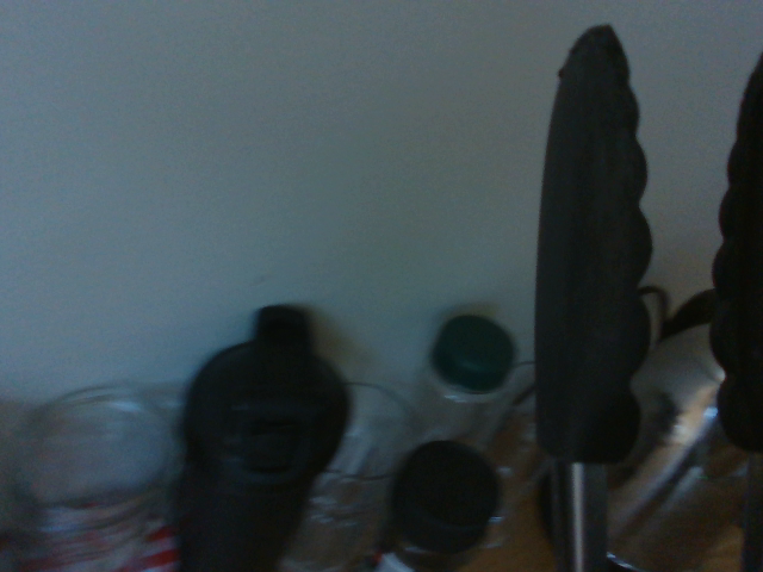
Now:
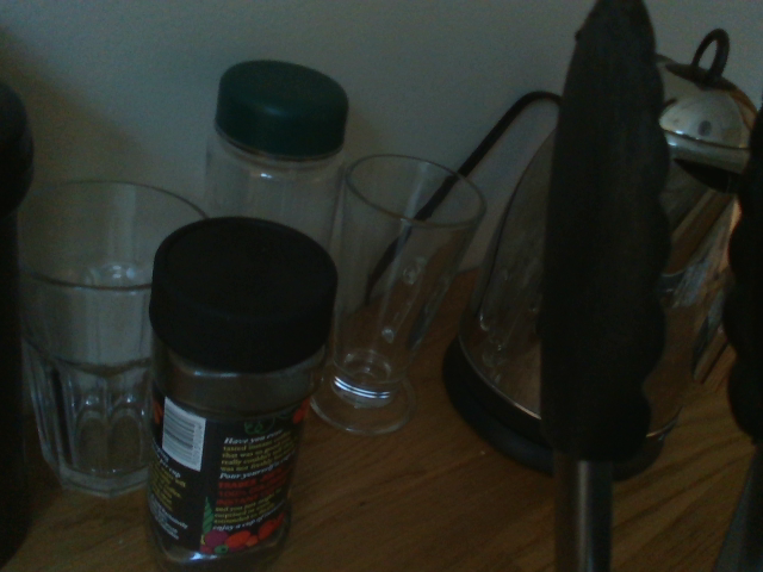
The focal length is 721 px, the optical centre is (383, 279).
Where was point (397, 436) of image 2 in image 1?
[505, 547]
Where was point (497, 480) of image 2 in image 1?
out of view
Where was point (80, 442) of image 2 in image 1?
[309, 546]
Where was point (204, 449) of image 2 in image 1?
out of view
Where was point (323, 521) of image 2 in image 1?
out of view
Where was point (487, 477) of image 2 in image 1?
out of view
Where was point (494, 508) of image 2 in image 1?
out of view
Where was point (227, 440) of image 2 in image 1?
out of view
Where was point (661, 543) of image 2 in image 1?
out of view
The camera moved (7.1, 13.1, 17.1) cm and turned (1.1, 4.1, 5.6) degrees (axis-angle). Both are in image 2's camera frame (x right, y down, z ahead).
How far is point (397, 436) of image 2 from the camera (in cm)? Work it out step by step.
Match in image 1: (505, 547)
Lens distortion: small
Corrected for the turn = (505, 547) rotated by (-1.1, -4.1, -5.6) degrees = (479, 549)
Parallax in y = 549 − 436 = 113 px
Pixels from centre = 549 − 279 = 270 px
Depth = (focal length × move down − pixels from centre × move ahead) / parallax = (721 × 13.1 − 270 × 17.1) / 113 = (9445.1 − 4617) / 113 = 4828.1 / 113 = 42.7 cm
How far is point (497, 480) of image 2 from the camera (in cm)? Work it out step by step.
Match in image 1: out of view, so can't triangulate
Estimated depth ≈ 42.7 cm
